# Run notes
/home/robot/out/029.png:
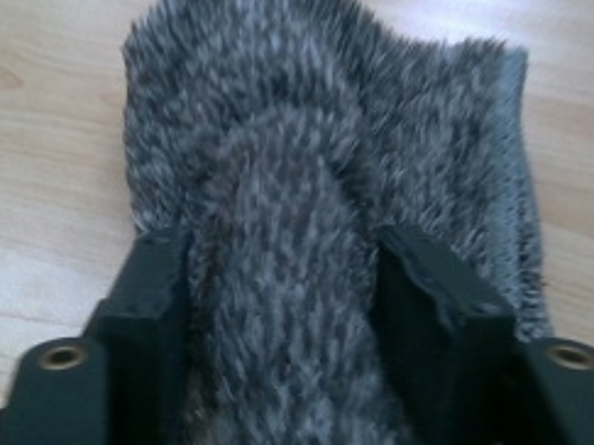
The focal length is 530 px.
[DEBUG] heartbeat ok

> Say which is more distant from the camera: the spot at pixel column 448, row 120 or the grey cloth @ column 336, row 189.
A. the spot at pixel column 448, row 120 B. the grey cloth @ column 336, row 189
A. the spot at pixel column 448, row 120
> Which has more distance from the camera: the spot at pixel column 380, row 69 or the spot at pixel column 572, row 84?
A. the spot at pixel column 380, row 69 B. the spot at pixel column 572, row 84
B. the spot at pixel column 572, row 84
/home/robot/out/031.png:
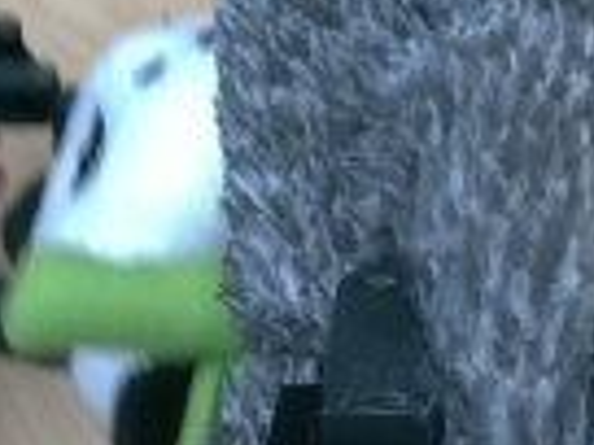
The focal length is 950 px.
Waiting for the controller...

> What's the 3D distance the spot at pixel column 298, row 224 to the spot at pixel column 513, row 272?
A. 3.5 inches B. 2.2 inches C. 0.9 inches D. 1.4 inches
D. 1.4 inches
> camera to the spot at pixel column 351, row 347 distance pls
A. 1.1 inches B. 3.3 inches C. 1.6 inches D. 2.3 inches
B. 3.3 inches
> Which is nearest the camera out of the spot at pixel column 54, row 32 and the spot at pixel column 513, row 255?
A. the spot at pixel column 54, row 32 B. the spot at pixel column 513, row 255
B. the spot at pixel column 513, row 255
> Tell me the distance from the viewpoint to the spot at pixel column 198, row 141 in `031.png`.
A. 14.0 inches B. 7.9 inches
B. 7.9 inches
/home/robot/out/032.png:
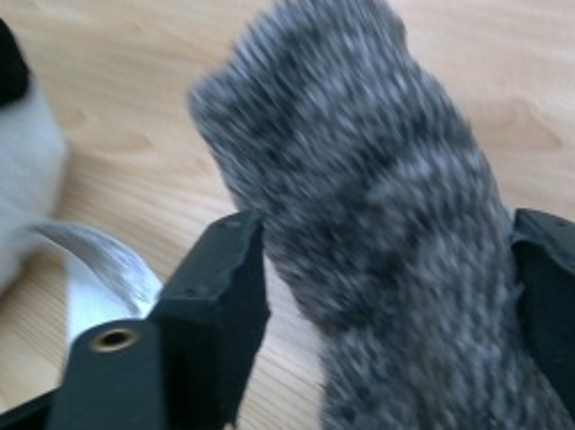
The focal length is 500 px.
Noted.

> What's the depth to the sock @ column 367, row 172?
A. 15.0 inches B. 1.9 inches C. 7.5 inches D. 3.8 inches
D. 3.8 inches
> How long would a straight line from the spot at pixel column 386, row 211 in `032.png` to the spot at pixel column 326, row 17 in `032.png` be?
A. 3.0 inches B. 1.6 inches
B. 1.6 inches
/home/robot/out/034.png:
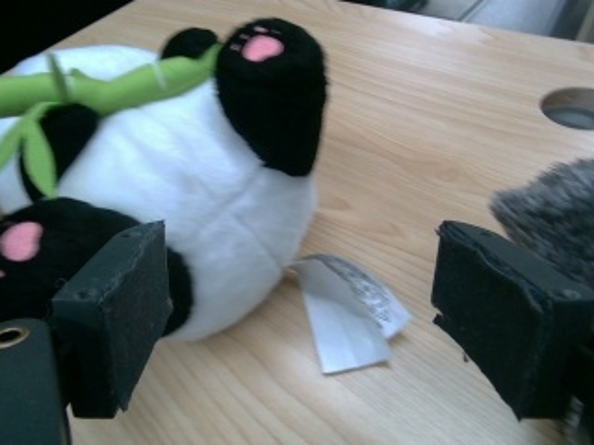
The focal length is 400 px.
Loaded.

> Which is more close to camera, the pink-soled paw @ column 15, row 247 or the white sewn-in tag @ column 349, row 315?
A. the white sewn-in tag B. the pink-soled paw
B. the pink-soled paw
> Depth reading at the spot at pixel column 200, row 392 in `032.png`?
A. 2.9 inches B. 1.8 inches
A. 2.9 inches
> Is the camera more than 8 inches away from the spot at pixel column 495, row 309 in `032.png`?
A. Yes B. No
B. No
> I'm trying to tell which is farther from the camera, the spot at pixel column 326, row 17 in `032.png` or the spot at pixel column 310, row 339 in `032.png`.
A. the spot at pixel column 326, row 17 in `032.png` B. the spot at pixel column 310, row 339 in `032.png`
B. the spot at pixel column 310, row 339 in `032.png`
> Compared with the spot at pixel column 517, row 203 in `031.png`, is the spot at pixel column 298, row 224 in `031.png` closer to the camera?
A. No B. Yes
A. No
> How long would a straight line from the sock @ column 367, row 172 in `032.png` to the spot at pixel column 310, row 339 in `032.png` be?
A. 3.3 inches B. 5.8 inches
A. 3.3 inches
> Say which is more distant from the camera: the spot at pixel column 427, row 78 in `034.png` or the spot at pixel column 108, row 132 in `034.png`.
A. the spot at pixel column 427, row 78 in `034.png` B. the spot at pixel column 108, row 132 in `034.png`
A. the spot at pixel column 427, row 78 in `034.png`
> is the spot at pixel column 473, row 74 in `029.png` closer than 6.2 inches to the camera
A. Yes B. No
A. Yes
